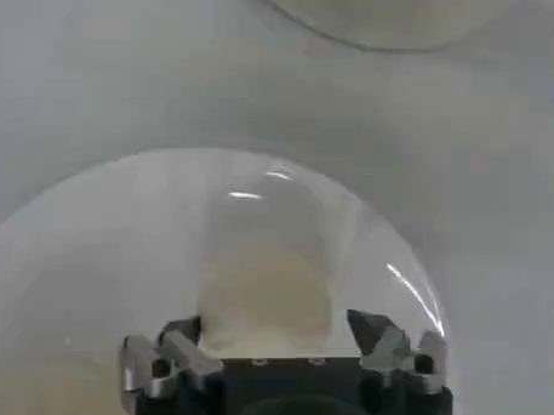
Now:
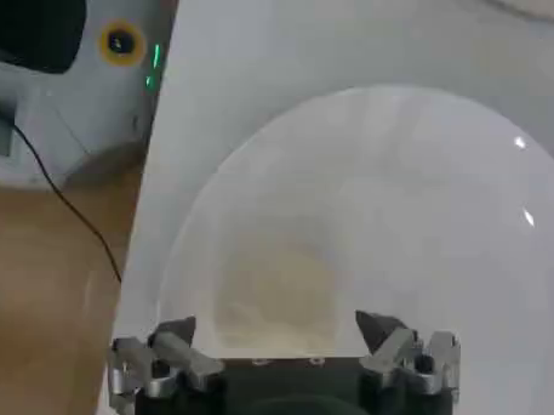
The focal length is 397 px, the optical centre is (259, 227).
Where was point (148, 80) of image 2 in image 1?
hidden
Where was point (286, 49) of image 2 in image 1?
[62, 102]
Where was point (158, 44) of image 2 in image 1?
hidden
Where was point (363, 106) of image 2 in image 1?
[150, 172]
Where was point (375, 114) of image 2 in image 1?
[168, 180]
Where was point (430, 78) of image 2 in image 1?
[248, 124]
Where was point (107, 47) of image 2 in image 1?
out of view
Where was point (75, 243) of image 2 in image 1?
out of view
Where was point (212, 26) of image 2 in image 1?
out of view
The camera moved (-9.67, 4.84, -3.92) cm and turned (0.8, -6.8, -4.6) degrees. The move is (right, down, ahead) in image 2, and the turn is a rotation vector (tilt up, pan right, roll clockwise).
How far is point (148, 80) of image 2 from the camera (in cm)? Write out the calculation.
In image 1: hidden, so can't triangulate
Estimated depth ≈ 77.2 cm
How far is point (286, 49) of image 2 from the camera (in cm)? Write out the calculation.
In image 1: (62, 102)
Lens distortion: small
With the camera's turn undone = (62, 102) rotated by (-0.8, 6.8, 4.6) degrees = (128, 101)
Shift in x = 128 − 286 = -158 px
Pixels from centre = 128 − 259 = -131 px
Depth = (focal length × move right − pixels from centre × move ahead) / shift = (397 × (-9.67) − (-131) × (-3.92)) / (-158) = (-3838.99 − 513.52) / (-158) = -4352.51 / (-158) = 27.5 cm
